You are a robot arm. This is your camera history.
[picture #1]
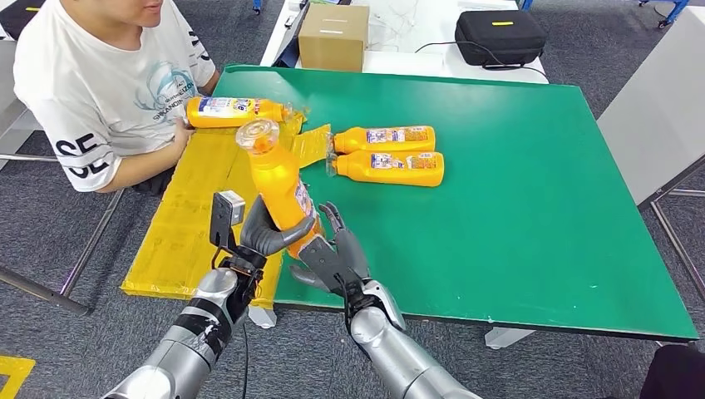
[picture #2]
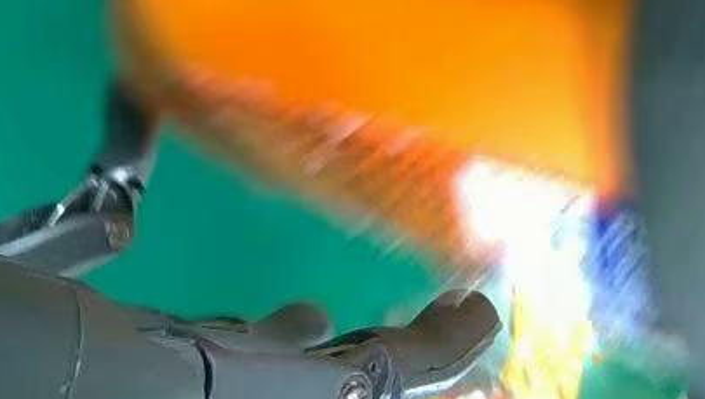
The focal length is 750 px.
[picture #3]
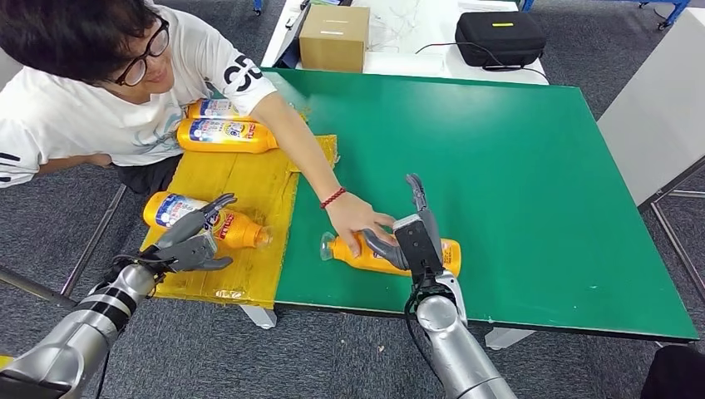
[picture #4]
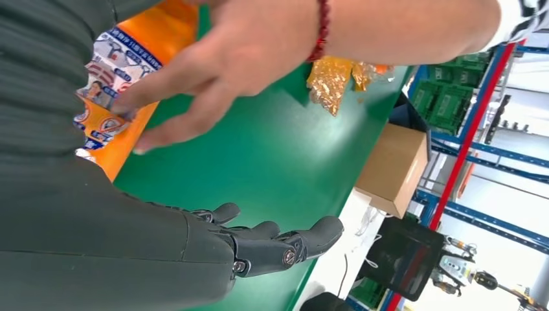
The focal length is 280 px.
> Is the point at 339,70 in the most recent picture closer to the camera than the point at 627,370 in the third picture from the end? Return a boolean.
True
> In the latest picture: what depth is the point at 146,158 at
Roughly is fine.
12 inches.
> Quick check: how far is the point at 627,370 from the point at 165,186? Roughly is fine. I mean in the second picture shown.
19 inches.
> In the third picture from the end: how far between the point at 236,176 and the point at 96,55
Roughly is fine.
3 inches.
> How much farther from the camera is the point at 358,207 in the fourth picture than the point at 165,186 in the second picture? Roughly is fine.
19 inches.
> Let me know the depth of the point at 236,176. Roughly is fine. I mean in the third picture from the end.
12 inches.
